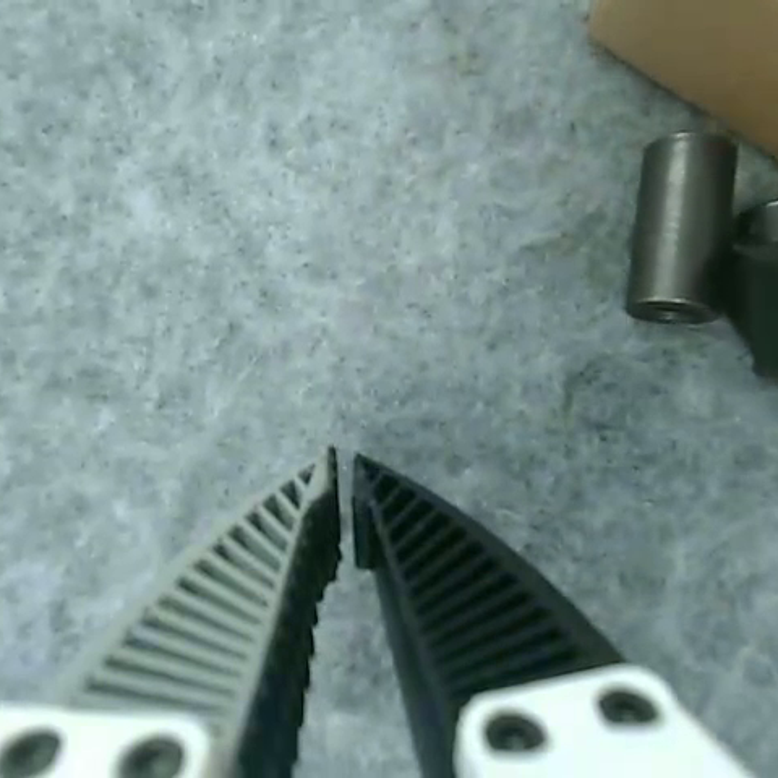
Measured across, the sleeve comes to 1.8 centimetres.
Taking its longest dimension, the sleeve measures about 3.6 centimetres.
The sleeve has a depth from the camera of 14.1 centimetres.
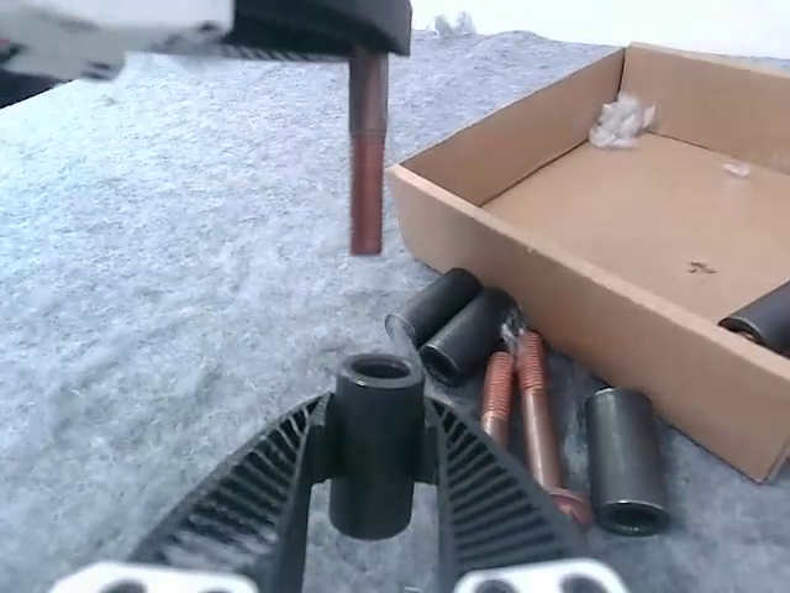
Taking its longest dimension, the hanging bolt measures about 4.6 centimetres.
The hanging bolt has a depth from the camera of 13.1 centimetres.
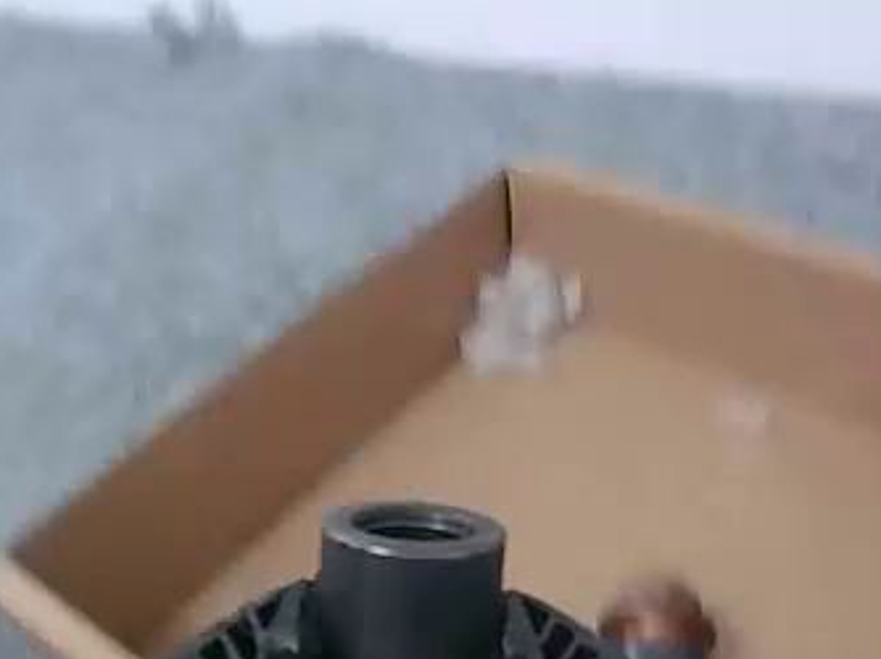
The small whitish scrap has a depth from the camera of 28.4 centimetres.
